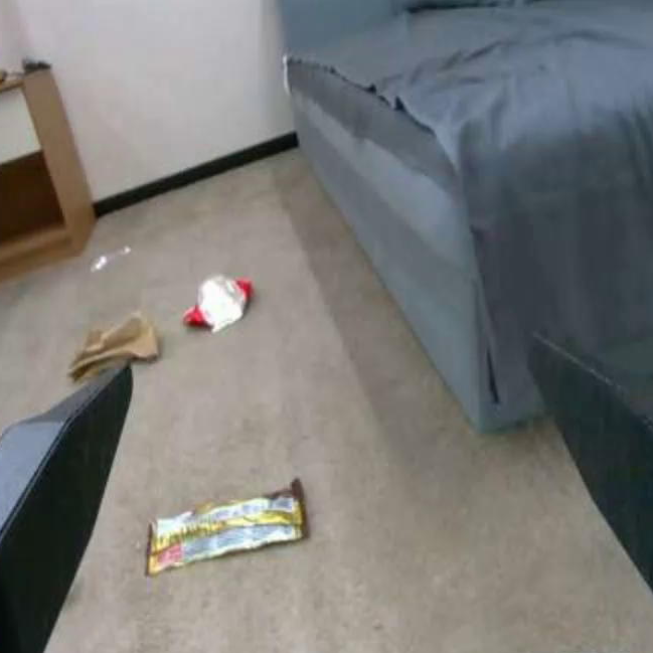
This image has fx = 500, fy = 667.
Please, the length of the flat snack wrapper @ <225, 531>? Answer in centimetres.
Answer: Roughly 20.5 cm
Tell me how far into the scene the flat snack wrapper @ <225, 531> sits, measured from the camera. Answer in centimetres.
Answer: Roughly 60.7 cm
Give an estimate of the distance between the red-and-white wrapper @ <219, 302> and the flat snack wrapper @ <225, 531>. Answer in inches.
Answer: Roughly 19.2 in
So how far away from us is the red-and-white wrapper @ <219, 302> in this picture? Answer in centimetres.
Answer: Roughly 104.1 cm
